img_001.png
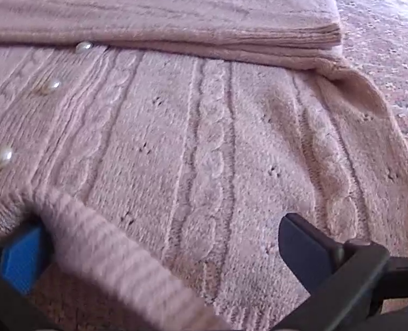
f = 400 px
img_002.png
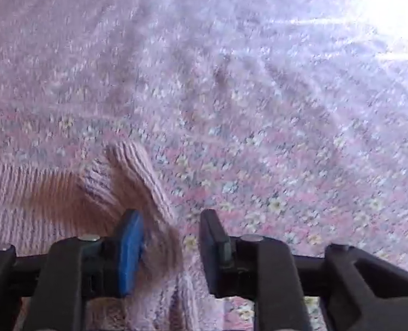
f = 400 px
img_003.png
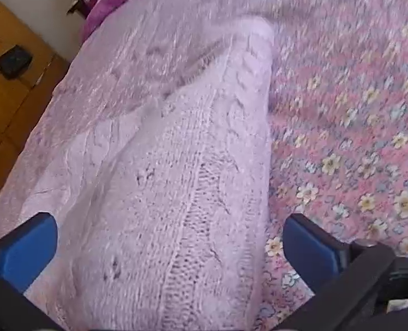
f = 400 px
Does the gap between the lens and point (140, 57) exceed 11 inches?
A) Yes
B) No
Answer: A) Yes
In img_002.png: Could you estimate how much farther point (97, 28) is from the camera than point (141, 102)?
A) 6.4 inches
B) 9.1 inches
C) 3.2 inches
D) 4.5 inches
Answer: A) 6.4 inches
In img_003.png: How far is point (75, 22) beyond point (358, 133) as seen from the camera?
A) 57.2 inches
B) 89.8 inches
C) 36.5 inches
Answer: B) 89.8 inches
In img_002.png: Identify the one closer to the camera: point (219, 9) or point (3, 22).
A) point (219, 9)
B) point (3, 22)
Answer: B) point (3, 22)
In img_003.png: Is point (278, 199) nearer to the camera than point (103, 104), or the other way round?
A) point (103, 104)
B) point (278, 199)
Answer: B) point (278, 199)
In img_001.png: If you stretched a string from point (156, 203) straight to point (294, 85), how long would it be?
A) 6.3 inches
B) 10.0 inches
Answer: A) 6.3 inches
